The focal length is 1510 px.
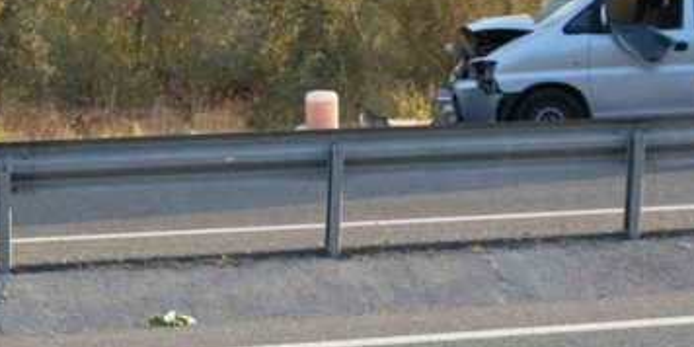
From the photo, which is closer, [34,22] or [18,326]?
[18,326]

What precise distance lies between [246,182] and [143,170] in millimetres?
591

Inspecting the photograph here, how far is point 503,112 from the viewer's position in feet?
49.0

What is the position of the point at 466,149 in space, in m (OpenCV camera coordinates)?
(0.69, -0.14, 8.77)

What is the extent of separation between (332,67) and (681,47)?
8.86 m

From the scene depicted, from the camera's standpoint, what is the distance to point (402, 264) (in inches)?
327

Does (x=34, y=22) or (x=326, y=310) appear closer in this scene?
(x=326, y=310)

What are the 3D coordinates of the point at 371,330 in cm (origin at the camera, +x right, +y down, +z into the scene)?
(11, 76, 741)

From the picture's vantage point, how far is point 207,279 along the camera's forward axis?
7960 mm

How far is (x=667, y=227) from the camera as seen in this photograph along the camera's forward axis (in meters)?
10.2

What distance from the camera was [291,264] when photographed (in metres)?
8.29

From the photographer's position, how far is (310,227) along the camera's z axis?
1040 centimetres

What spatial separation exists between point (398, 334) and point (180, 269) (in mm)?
1370

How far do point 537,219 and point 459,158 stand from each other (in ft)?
7.50

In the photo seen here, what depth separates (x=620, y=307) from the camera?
313 inches

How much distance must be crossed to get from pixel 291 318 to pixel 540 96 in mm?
7792

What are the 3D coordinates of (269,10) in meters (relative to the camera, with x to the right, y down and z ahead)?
(-1.19, -2.52, 23.29)

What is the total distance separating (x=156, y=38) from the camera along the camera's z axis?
28.9m

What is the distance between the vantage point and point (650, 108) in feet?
49.1

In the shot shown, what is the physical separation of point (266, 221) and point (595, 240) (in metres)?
2.74
